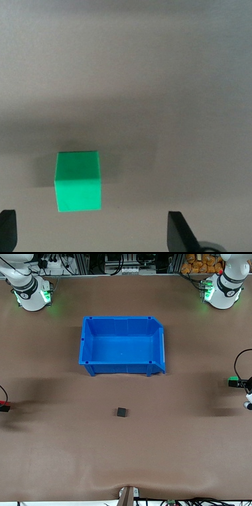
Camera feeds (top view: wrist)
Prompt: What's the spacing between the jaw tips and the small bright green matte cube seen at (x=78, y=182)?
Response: About 3.2 cm

